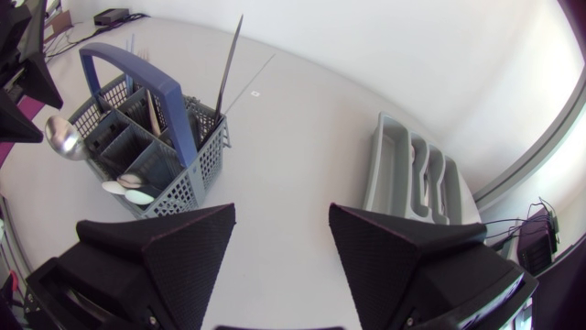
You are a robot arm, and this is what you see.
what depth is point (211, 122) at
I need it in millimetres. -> The camera is 254 millimetres from point (211, 122).
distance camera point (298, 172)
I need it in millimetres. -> 367 millimetres.
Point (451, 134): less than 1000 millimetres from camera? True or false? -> true
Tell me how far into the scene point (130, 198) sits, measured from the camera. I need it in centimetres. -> Approximately 14.5 centimetres.
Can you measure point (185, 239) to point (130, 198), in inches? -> They're about 5.3 inches apart.
